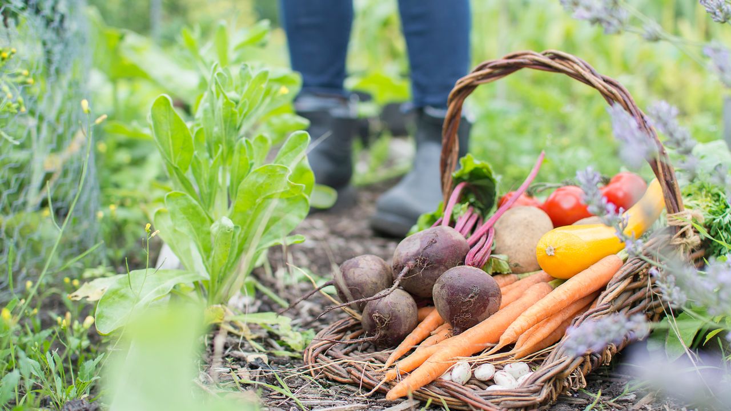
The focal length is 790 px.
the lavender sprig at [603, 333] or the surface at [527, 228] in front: the lavender sprig at [603, 333]
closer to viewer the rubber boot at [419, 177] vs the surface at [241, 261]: the surface at [241, 261]
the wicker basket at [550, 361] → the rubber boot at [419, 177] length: 56.1 centimeters
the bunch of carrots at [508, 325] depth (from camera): 75.8 centimeters
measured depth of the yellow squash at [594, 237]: 76.7 centimeters
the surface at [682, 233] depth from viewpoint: 73.5 centimeters
